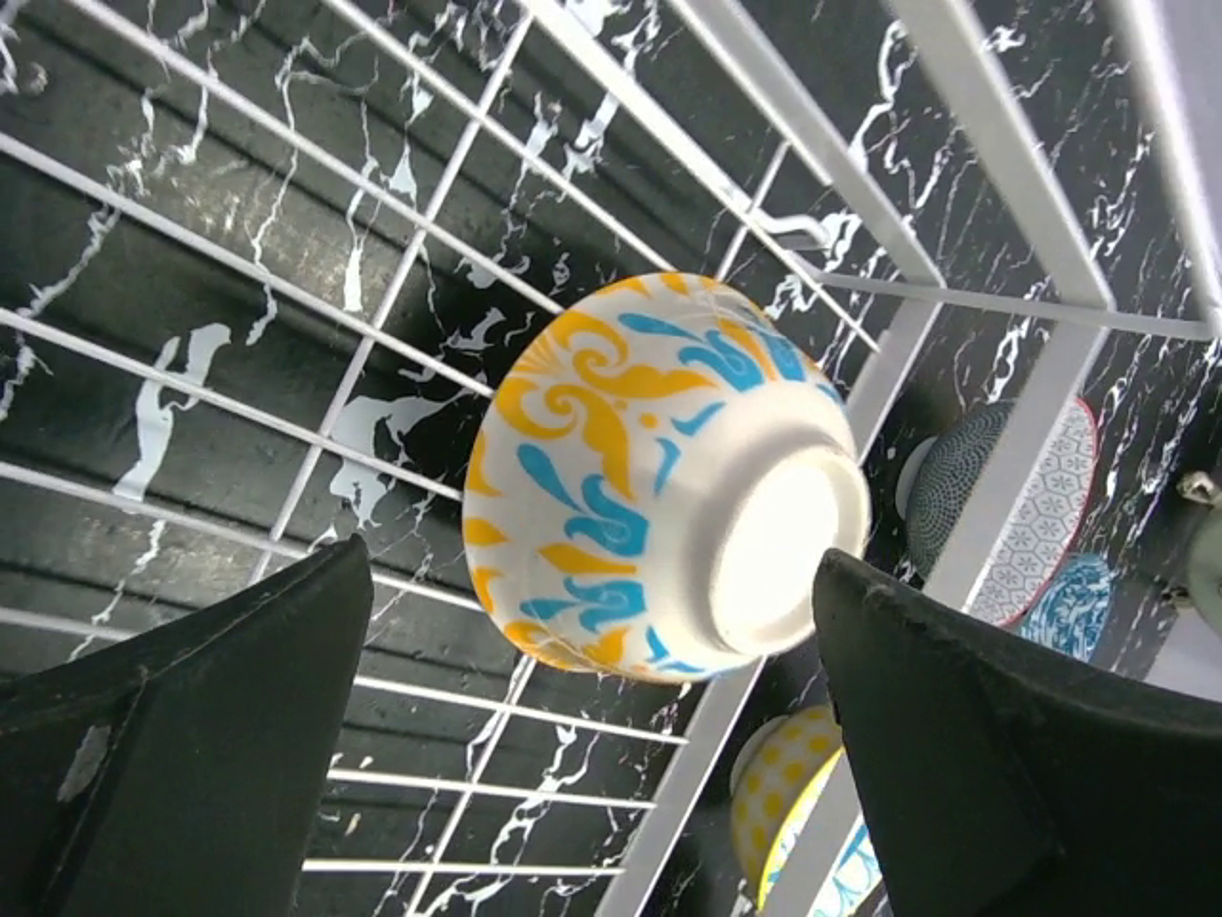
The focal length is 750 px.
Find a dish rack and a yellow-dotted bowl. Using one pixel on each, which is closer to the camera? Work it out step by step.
Dish rack: pixel (944, 29), depth ~ 14.4 cm
Yellow-dotted bowl: pixel (783, 768), depth ~ 32.7 cm
Comparison: 14.4 < 32.7
Closer: dish rack
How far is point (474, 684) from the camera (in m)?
0.265
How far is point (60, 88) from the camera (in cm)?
15.5
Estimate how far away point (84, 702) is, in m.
0.070
